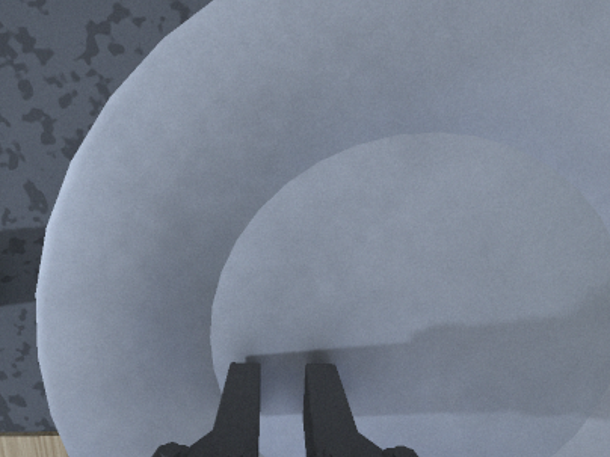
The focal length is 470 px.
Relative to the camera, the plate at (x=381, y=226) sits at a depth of 0.141 m.
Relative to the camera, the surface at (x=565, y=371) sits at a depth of 0.157 m.
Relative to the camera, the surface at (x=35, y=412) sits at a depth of 0.159 m.
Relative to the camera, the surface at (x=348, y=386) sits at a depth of 0.155 m.
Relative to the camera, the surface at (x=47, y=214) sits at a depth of 0.141 m.
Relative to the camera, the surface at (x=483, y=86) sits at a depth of 0.128 m.
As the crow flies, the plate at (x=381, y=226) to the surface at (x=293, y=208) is 0.027 m.
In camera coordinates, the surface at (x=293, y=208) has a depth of 0.139 m.
